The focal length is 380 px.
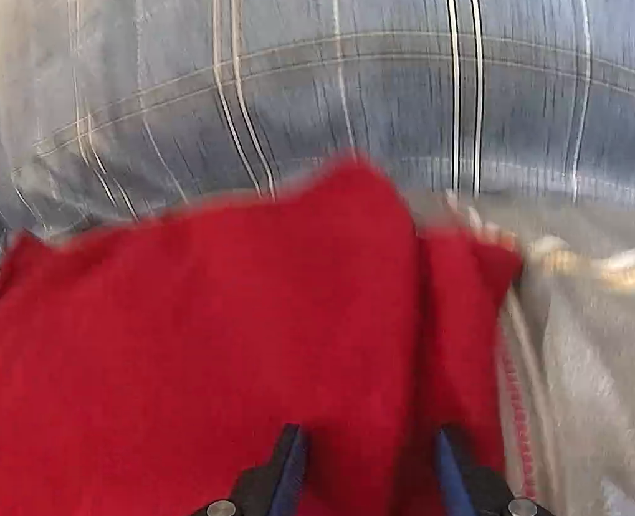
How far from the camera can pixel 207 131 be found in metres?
0.28

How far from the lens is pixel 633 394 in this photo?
10.0cm

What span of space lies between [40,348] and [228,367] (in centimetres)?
13.0

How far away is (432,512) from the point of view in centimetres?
8.7

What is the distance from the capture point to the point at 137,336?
0.513 ft

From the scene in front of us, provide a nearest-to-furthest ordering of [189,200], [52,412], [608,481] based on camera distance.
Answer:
[608,481] → [52,412] → [189,200]

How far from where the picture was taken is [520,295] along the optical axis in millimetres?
146

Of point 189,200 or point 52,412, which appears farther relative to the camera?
point 189,200

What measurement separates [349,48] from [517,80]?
10.7cm

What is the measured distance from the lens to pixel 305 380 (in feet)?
0.39

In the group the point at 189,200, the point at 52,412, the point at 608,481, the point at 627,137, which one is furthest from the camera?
the point at 189,200

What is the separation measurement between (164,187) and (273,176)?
0.337ft

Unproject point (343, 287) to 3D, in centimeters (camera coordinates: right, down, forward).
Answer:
(0.9, 1.1, 14.1)

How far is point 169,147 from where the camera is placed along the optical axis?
290 millimetres

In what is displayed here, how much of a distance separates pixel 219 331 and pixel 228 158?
0.18m

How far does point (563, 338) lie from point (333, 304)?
90 millimetres

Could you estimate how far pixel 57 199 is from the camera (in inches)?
13.43

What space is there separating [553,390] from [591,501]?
43 mm

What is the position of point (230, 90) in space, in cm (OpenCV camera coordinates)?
(-6.4, -12.3, 25.8)

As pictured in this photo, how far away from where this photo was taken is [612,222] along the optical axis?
0.18m

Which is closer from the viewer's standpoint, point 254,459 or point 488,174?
point 254,459

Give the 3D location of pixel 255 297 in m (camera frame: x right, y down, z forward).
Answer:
(-0.024, 0.015, 0.150)

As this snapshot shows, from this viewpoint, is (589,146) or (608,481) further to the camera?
(589,146)
